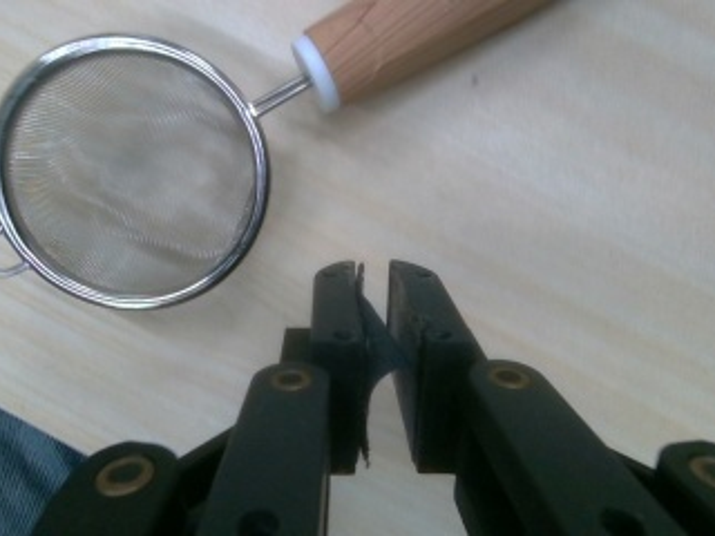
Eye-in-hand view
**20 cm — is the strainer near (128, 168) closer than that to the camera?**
Yes.

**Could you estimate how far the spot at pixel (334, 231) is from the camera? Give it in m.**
That's 0.154 m.

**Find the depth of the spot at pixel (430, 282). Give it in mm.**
Maybe 97 mm.

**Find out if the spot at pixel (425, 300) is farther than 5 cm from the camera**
Yes.

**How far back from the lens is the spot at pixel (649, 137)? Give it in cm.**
15.2 cm, roughly.

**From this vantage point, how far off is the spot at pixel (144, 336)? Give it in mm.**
Approximately 157 mm.

